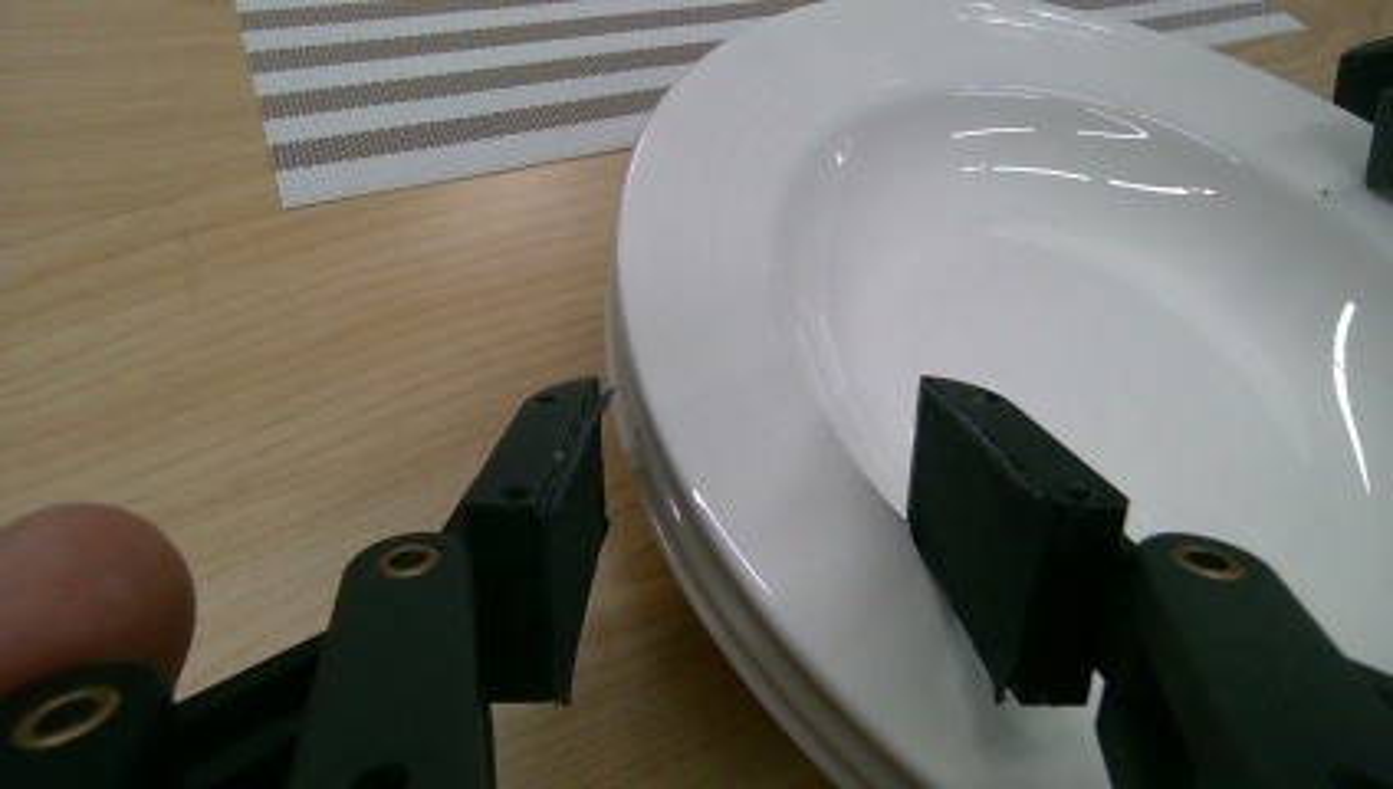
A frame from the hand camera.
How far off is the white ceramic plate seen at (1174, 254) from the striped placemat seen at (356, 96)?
Roughly 22.7 cm in a straight line.

